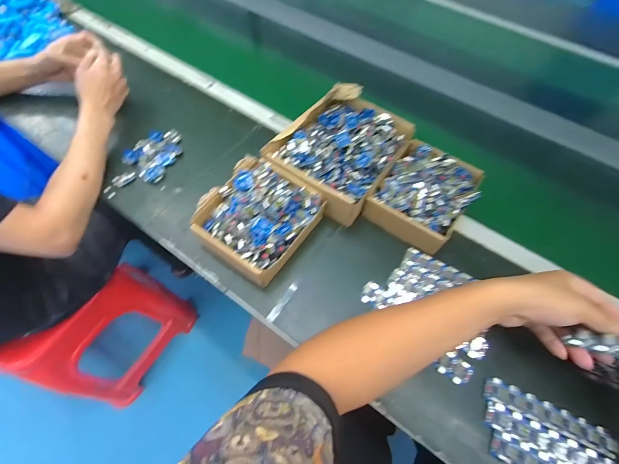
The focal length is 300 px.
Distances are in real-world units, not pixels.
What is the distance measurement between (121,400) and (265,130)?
104.1 centimetres

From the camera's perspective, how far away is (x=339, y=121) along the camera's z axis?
0.532 m

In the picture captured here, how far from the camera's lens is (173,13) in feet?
6.392

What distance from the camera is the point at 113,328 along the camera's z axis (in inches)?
40.80

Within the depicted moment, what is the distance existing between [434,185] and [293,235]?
9.26 inches

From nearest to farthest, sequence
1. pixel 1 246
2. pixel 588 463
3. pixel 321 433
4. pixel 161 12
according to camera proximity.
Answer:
pixel 321 433 → pixel 588 463 → pixel 1 246 → pixel 161 12

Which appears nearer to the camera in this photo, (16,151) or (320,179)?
(320,179)

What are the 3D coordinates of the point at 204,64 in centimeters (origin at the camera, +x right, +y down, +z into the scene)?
(-78.0, -124.6, 220.1)

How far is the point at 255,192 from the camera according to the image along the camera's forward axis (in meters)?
0.446

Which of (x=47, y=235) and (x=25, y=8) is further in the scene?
(x=25, y=8)

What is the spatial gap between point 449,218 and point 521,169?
0.502m

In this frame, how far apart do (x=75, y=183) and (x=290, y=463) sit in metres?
0.520

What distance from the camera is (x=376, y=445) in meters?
0.527

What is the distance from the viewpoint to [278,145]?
0.513 metres

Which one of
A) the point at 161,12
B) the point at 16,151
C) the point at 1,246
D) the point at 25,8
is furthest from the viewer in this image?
the point at 161,12

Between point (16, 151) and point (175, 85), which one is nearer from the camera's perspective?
point (175, 85)

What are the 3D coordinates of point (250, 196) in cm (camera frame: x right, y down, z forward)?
(-8.8, -5.3, 44.2)

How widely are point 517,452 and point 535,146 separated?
0.635 m

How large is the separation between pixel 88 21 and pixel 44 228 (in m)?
0.663

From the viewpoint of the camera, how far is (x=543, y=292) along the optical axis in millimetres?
351

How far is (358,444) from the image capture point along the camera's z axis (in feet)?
1.738

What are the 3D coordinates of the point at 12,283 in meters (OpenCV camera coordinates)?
(-0.554, 0.096, 0.552)

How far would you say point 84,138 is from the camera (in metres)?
0.513
